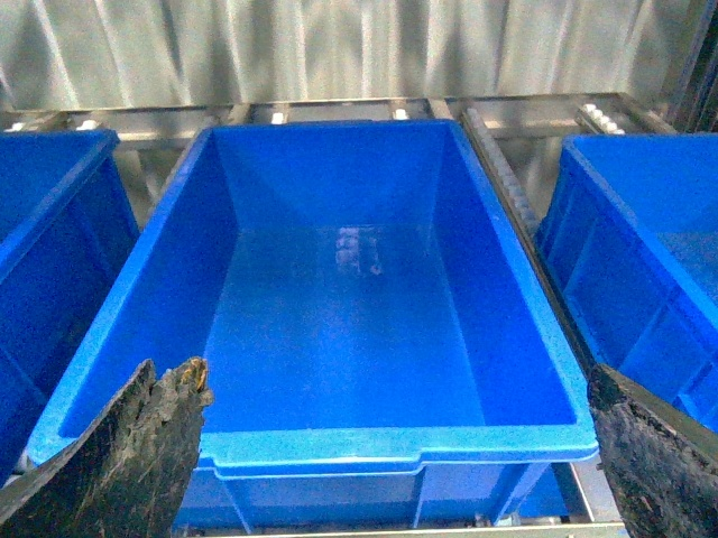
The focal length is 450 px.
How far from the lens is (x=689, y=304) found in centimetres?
36.4

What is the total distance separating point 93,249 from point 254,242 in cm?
23.2

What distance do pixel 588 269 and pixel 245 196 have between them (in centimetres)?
49.7

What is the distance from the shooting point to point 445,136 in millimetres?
659

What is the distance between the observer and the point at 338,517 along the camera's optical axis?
35.3 cm

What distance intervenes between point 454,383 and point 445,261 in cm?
20.0

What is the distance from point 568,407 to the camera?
293 millimetres

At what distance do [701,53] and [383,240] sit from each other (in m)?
0.796

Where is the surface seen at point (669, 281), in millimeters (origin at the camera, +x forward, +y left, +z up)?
(384, -269, -6)

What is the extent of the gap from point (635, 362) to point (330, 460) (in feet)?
1.089

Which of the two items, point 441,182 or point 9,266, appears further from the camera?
point 441,182

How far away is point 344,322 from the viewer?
22.96 inches

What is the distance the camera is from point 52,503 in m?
0.062

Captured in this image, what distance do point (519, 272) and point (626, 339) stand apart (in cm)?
14.9

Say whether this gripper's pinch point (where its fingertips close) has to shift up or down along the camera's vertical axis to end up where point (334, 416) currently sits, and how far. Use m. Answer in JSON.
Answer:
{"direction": "down", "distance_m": 0.128}

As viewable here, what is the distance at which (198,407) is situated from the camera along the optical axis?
9.6 centimetres

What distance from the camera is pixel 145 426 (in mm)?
79

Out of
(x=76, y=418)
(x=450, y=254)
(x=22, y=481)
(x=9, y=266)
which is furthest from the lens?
(x=450, y=254)

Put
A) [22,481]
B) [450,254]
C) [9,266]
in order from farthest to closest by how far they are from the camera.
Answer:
[450,254]
[9,266]
[22,481]

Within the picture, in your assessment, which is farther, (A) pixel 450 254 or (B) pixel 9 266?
(A) pixel 450 254

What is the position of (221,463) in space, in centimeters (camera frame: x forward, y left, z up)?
(25.4, 7.9, -10.8)

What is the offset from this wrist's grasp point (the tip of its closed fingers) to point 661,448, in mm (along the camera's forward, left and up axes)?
(-23, -45, -8)

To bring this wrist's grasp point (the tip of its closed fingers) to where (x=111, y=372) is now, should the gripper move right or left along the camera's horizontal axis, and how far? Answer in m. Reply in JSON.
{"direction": "left", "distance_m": 0.193}

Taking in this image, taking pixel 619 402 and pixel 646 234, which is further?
pixel 646 234

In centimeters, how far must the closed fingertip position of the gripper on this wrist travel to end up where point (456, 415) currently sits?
39.9

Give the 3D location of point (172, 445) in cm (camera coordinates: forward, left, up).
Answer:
(8.6, 3.6, -3.3)

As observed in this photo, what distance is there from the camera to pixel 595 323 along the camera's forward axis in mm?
501
